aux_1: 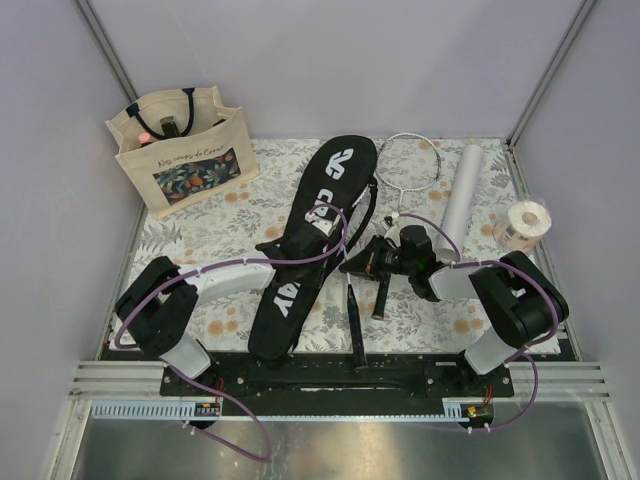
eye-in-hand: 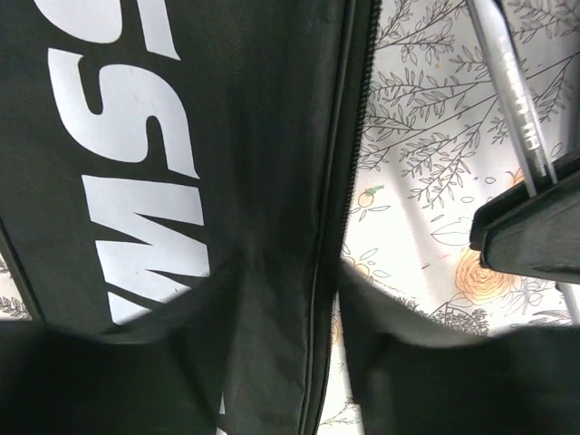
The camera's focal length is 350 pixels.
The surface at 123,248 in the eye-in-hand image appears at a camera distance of 0.163 m.
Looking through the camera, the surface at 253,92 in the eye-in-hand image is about 0.139 m away.
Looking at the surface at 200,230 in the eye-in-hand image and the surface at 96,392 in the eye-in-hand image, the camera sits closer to the surface at 96,392 in the eye-in-hand image.
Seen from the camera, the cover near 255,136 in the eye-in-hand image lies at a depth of 0.144 m.
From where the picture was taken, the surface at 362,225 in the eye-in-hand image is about 0.186 m away.
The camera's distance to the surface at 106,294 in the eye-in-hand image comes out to 0.170 m.
